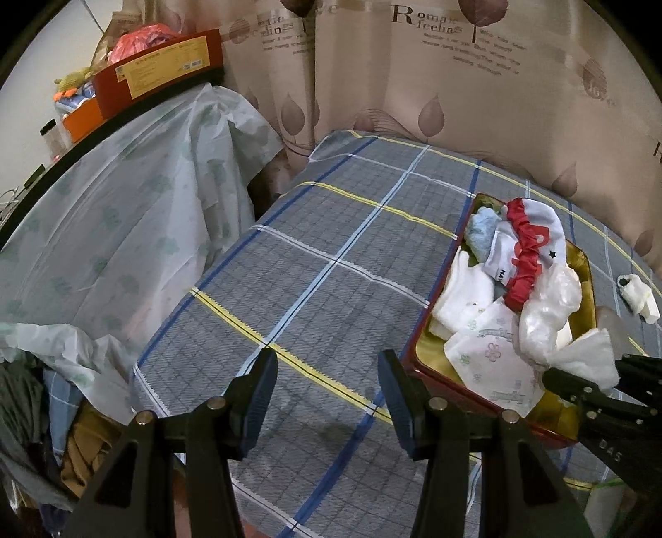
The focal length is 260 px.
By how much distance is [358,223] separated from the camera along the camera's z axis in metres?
0.294

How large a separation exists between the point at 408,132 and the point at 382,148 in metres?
0.089

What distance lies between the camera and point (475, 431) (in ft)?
0.210

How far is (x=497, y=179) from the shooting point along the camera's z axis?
34.7 cm

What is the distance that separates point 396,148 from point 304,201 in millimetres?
231

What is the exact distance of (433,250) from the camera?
0.868ft

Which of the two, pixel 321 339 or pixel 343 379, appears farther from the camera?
pixel 321 339

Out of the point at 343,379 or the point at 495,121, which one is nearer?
the point at 343,379

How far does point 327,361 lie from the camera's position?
19.9cm

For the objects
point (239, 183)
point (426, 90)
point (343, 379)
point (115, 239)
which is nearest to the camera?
point (343, 379)

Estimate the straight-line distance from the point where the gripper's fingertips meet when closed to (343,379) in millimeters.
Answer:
72

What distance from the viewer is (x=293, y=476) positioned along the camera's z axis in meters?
0.140

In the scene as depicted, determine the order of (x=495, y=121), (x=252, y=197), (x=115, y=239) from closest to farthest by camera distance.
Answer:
(x=495, y=121) < (x=115, y=239) < (x=252, y=197)

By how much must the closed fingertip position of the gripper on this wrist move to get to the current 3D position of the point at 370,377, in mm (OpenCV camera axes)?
(34, 38, 58)

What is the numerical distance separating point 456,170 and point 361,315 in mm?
326

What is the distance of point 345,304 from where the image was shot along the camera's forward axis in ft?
0.752

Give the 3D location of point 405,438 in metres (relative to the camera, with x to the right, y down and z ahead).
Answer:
(0.026, 0.051, 0.071)

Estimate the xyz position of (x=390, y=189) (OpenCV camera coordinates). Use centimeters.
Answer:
(9.0, -13.5, 33.4)

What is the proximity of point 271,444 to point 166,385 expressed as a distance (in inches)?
4.48

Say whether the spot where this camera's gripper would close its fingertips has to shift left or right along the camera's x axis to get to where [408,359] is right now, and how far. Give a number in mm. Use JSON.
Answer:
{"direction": "right", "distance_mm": 53}

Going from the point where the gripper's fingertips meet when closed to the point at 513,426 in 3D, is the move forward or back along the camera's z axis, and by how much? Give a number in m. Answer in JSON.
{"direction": "back", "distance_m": 0.074}

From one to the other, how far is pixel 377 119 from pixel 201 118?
43.3 cm

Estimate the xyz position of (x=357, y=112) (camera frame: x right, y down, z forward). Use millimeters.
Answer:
(63, -357, 436)

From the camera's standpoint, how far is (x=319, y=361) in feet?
0.652

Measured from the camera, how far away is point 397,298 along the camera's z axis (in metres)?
0.230

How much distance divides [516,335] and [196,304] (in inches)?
11.66
